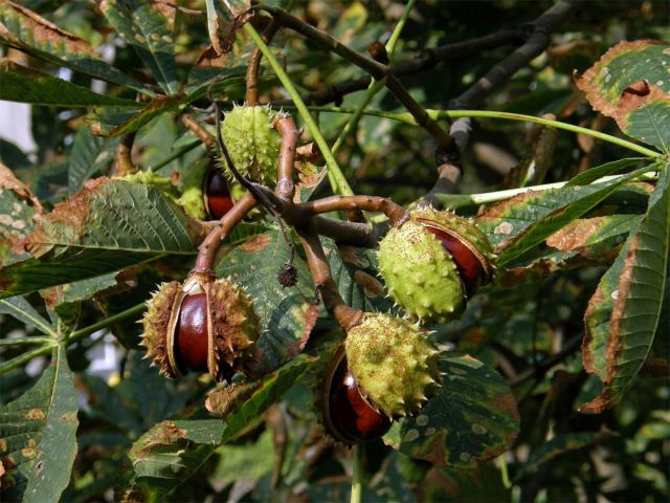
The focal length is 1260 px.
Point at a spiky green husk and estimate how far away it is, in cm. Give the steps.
Pixel: (392, 363)
Edge pixels: (364, 318), (419, 407)
Size in the image = sqrt((419 - 364)^2 + (407 - 318)^2) = 105 px
True size: about 4.4 cm
Distance from the camera = focal length * true size / size in the image = 1260 * 4.4 / 105 = 52.8 cm
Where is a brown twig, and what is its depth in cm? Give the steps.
Pixel: (365, 66)
Edge pixels: (259, 5), (451, 139)
Size in the image = sqrt((451 - 259)^2 + (139 - 5)^2) = 234 px
True size: about 12.1 cm
Distance from the camera = focal length * true size / size in the image = 1260 * 12.1 / 234 = 65.2 cm
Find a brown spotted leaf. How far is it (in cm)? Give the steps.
Pixel: (629, 304)
Edge pixels: (596, 411), (667, 166)
Size in the image = sqrt((667 - 596)^2 + (411 - 166)^2) = 255 px
True size: about 10.3 cm
Distance from the camera = focal length * true size / size in the image = 1260 * 10.3 / 255 = 50.9 cm
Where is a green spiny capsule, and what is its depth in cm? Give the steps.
Pixel: (434, 264)
Edge pixels: (388, 292), (483, 234)
Size in the image = sqrt((483 - 388)^2 + (292 - 234)^2) = 111 px
True size: about 4.9 cm
Distance from the camera = focal length * true size / size in the image = 1260 * 4.9 / 111 = 55.6 cm
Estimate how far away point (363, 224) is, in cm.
60.8
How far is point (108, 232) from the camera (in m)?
0.557
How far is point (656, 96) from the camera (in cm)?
62.6
